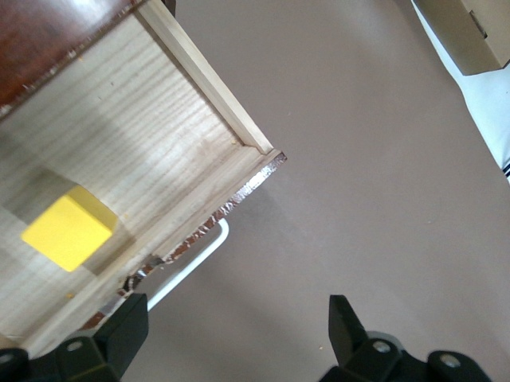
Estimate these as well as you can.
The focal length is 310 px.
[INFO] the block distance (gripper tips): 17.0 centimeters.
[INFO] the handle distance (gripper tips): 15.4 centimeters.
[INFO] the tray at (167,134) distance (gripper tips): 20.4 centimeters.
